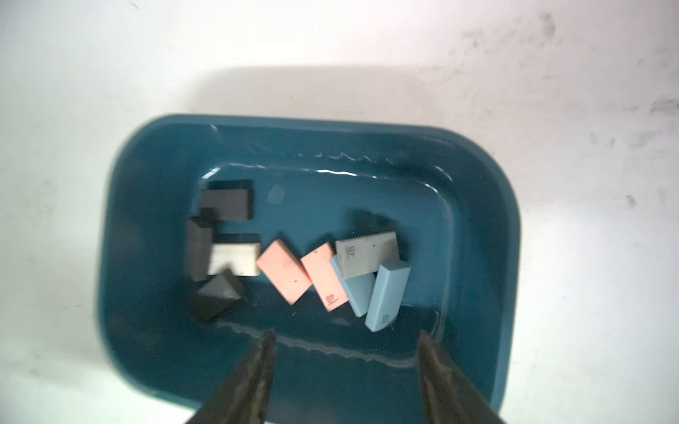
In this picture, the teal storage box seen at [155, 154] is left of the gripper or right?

left

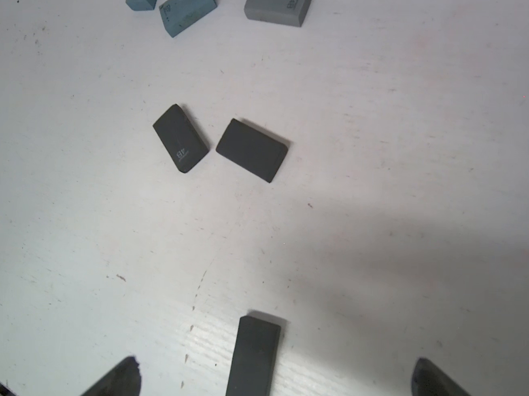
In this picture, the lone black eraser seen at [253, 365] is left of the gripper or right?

left

